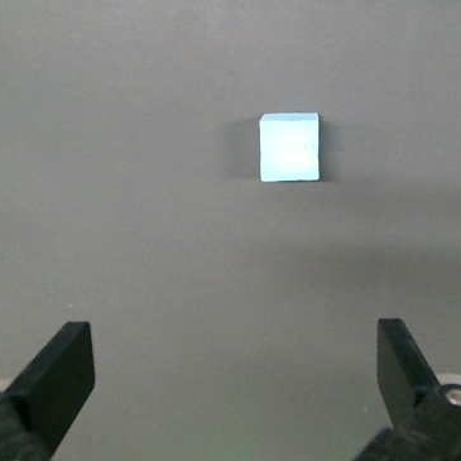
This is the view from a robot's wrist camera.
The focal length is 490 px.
how much do i slide the jaws over and up or down so they're lined up on the blue block located at (291, 135)
Give it in cm. Return JSON. Count left and down as positive.
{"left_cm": -3.3, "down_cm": -6.5}
